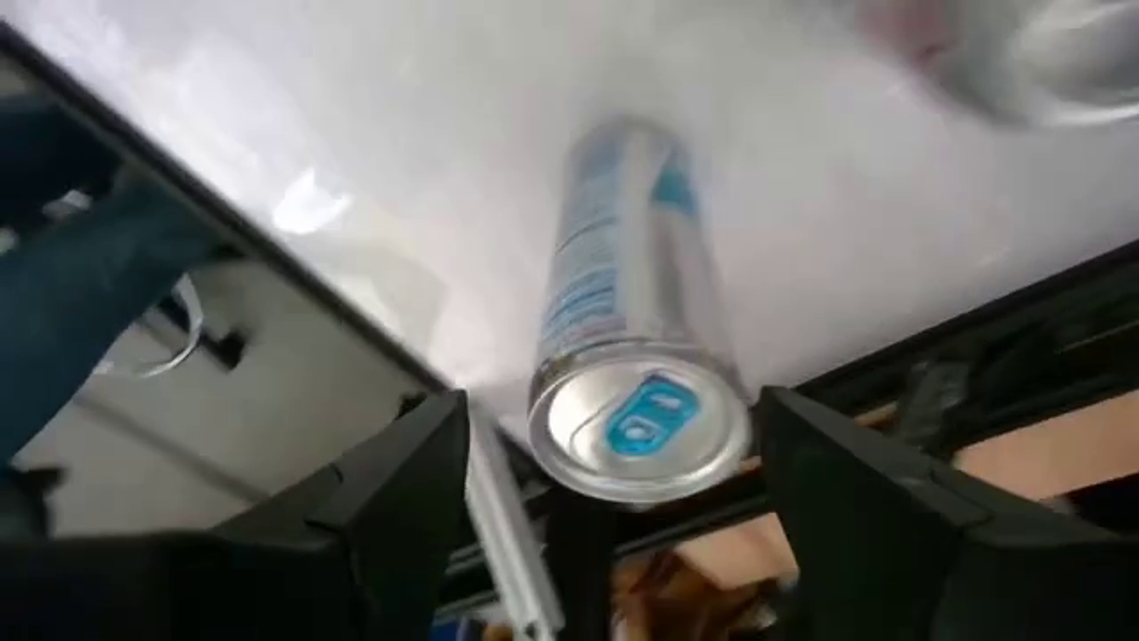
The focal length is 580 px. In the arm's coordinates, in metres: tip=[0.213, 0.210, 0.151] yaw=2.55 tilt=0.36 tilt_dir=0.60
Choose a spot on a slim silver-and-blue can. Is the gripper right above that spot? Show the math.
Slim silver-and-blue can: pixel (622, 305)
Spot straight below the gripper: (633, 307)
Offset right in the image ≈ -0.002 m
Offset up in the image ≈ -0.002 m
Image right, in the arm's axes = (cos(yaw), sin(yaw)) = (cos(2.55), sin(2.55)) = (-0.830, 0.558)
Image up, in the arm's axes = (-sin(yaw), cos(yaw)) = (-0.558, -0.830)
Move = offset right * image right + offset up * image up = -0.002 * (-0.830, 0.558) + (-0.002) * (-0.558, -0.830) = (0.003, 0.001) m
New position = tip + move = (0.213, 0.210) + (0.003, 0.001) = (0.216, 0.211) m
Distance to move = sqrt(0.003^2 + 0.001^2) = 0.003 m
Lined up (within 0.02 m)? 0.003 < 0.02, so yes
